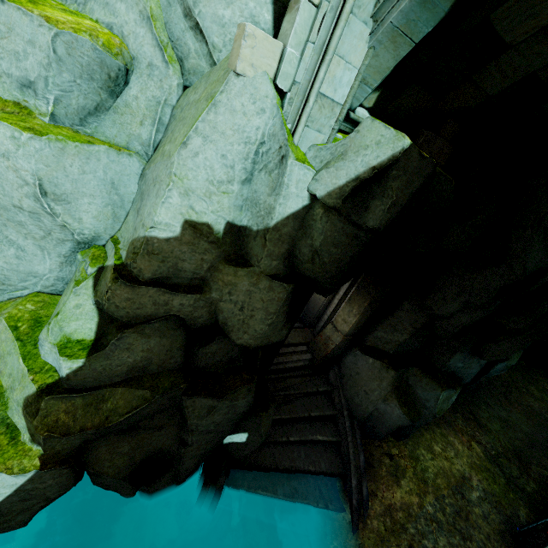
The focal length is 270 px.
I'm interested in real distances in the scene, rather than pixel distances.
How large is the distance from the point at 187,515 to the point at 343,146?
8317mm

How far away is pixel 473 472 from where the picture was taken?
28.6 feet

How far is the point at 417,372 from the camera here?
7.96 metres

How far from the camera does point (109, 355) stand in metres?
4.12

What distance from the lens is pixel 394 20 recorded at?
3.05 metres

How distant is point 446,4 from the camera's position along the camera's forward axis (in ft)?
9.61

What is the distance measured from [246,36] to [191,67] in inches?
52.0

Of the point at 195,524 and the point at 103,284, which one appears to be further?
the point at 195,524

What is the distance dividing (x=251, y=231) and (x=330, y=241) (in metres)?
1.22

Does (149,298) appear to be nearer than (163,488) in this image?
Yes

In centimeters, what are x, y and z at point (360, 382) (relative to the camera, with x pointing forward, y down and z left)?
(838, 331, -266)

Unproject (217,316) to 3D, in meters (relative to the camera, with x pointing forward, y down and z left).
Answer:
(4.68, 0.72, 0.97)

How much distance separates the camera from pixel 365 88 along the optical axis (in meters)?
3.80

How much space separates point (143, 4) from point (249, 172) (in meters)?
2.62

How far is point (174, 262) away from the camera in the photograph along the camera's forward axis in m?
3.96

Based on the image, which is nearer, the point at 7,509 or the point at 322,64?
the point at 322,64

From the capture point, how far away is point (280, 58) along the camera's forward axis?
3287mm

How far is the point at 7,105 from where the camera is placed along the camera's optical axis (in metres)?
3.49

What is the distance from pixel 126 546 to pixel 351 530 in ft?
17.0

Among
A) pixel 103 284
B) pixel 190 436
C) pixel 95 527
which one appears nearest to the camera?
pixel 103 284

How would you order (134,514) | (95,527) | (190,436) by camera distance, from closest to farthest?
(190,436) → (95,527) → (134,514)

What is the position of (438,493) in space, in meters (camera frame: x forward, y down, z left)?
(7.79, 6.25, -4.69)

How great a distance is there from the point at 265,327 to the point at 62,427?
3303 mm
